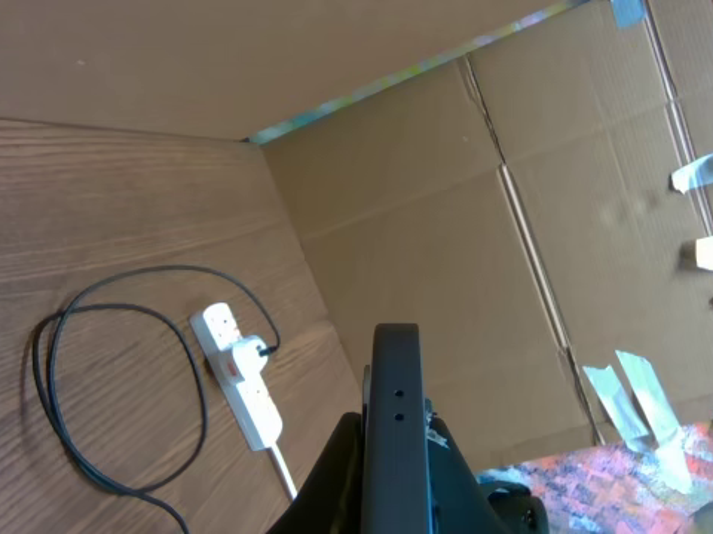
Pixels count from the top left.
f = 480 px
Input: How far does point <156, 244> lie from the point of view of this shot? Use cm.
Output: 64.4 cm
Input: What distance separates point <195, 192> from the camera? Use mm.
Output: 759 mm
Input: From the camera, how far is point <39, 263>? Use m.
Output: 0.490 m
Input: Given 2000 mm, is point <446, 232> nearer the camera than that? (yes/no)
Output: Yes
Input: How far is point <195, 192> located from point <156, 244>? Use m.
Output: 0.144 m
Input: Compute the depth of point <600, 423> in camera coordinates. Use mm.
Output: 925 mm
